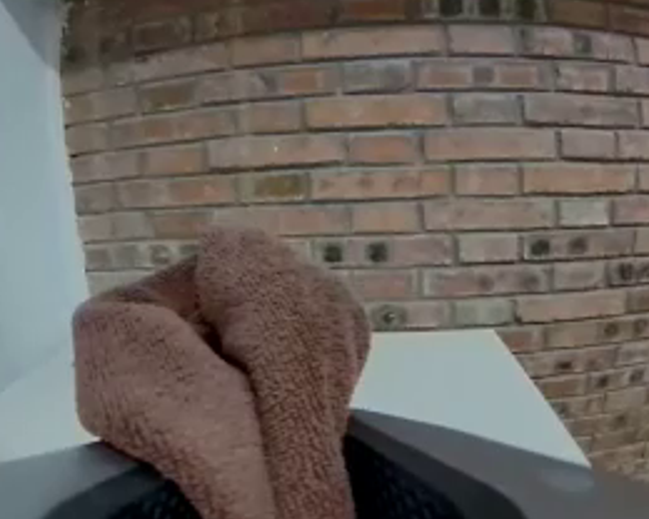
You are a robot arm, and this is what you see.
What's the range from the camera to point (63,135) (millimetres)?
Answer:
Point (63,135) sits about 642 mm away.
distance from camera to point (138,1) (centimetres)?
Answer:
About 56.8 cm from the camera.
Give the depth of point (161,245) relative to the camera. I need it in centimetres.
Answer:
Roughly 68.6 cm from the viewpoint.
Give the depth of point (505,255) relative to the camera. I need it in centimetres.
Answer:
I'd say 65.7 cm.
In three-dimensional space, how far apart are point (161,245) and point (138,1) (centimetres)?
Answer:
Roughly 47.9 cm in a straight line.
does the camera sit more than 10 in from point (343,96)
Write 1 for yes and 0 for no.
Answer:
1
